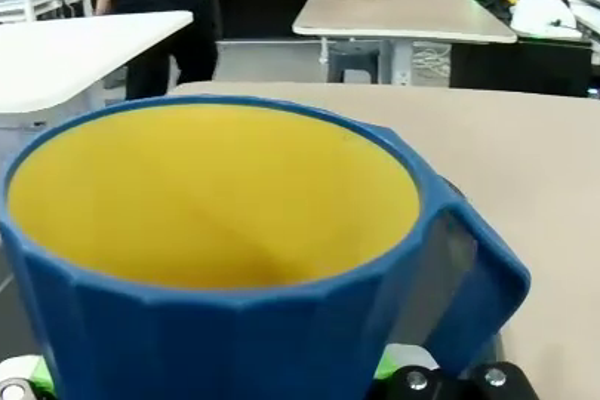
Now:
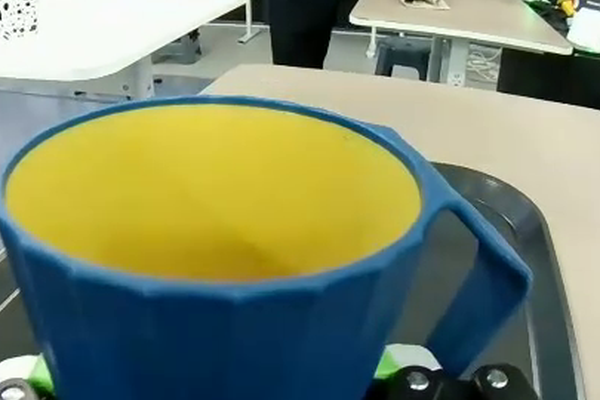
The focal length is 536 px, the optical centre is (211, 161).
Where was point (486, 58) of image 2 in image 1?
[438, 54]
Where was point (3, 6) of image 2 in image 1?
out of view
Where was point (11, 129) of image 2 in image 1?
out of view
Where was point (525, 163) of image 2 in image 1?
[455, 148]
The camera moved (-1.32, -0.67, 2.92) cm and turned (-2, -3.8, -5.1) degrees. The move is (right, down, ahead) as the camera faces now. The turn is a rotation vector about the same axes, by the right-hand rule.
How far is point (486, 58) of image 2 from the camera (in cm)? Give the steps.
Match in image 1: (438, 54)
Lens distortion: too large to triangulate
Depth by eye ≈ 285.7 cm
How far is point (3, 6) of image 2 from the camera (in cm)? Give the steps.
Match in image 1: out of view, so can't triangulate
Depth by eye ≈ 72.2 cm
